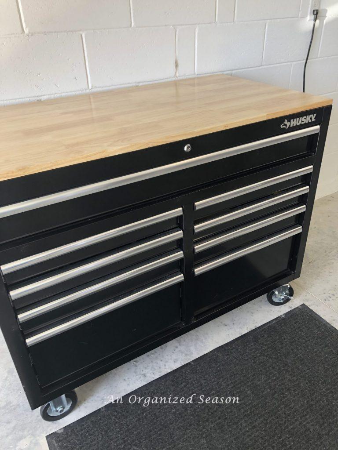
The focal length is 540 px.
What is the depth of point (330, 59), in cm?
241.2
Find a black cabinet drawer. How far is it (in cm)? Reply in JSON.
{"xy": [93, 269], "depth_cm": 149.3}
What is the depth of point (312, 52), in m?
2.336
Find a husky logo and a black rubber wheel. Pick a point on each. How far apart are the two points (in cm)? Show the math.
Husky logo: pixel (298, 121), depth ~ 164.6 cm
Black rubber wheel: pixel (48, 411), depth ~ 168.2 cm
Offset in the image plane ~ 117.5 cm
Depth offset = 168.2 - 164.6 = 3.6 cm
Straight-line distance = sqrt(offset in the image plane**2 + depth offset**2) = sqrt(117.5**2 + 3.6**2) = 117.6 cm
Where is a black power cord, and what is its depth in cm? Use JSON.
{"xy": [308, 52], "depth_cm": 230.7}
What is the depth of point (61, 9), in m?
1.719
